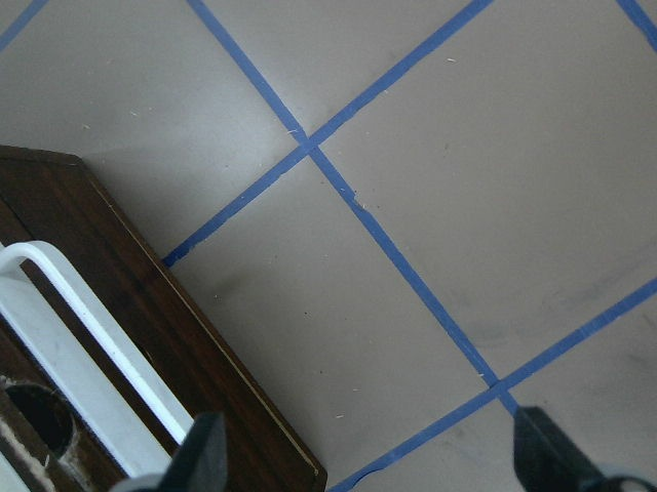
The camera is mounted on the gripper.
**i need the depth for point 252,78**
~381 millimetres

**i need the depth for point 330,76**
~371 millimetres

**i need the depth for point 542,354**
~370 millimetres

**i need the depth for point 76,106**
~407 millimetres

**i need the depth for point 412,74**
~362 millimetres

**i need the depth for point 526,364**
~373 millimetres

